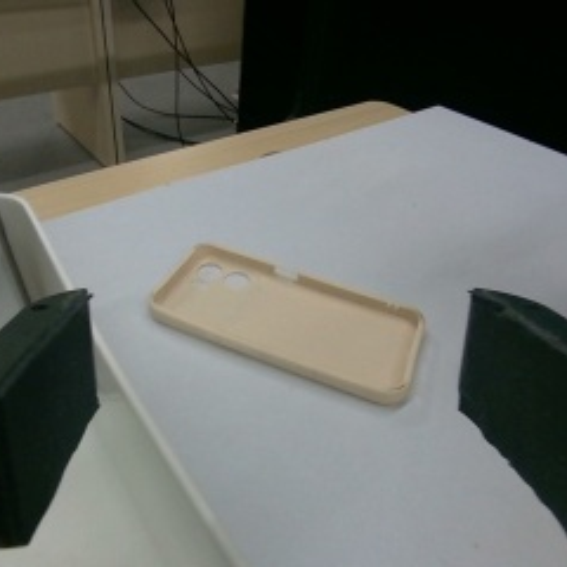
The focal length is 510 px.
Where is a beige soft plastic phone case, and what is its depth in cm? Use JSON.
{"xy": [320, 329], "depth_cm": 33.1}
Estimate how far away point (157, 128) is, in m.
2.093
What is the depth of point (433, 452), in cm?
26.5
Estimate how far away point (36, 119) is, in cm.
219.1
